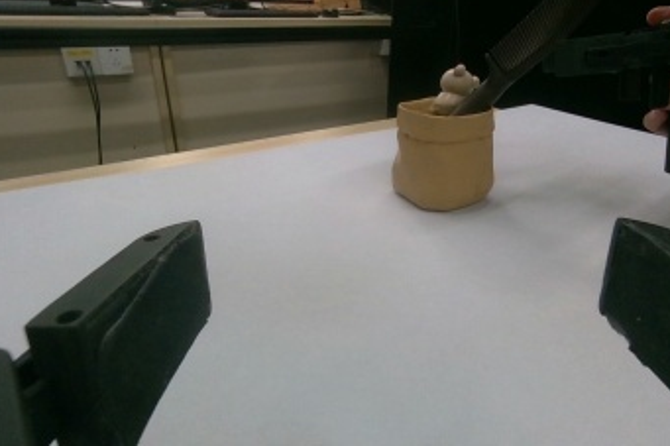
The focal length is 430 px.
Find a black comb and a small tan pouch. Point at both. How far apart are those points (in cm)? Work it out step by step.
Black comb: pixel (562, 8), depth ≈ 29.1 cm
Small tan pouch: pixel (443, 164), depth ≈ 32.1 cm
Offset across the image ≈ 12.9 cm
Depth offset = 32.1 - 29.1 = 3.0 cm
Distance = √(offset across the image² + depth offset²) = √(12.9² + 3.0²) = 13.2 cm
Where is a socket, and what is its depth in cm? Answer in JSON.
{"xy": [111, 59], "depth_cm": 123.9}
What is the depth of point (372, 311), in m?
0.233
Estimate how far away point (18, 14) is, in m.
1.182
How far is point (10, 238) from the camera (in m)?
0.286
